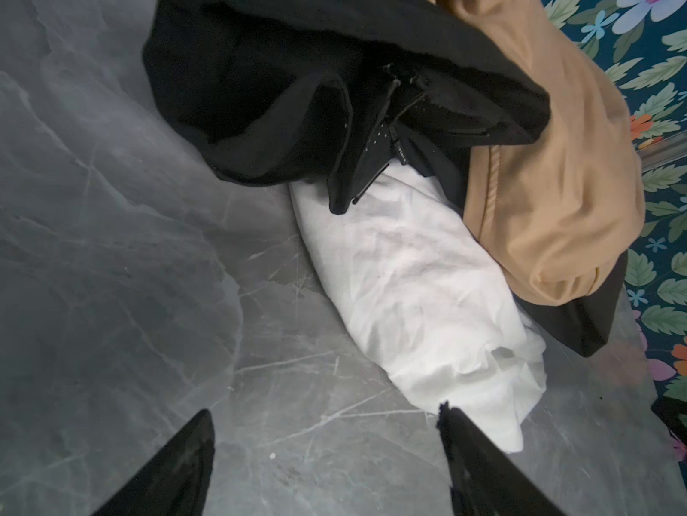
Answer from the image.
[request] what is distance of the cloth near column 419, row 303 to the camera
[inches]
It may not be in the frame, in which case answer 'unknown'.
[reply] 7.4 inches
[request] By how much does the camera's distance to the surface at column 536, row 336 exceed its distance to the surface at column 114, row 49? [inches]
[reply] 4.5 inches
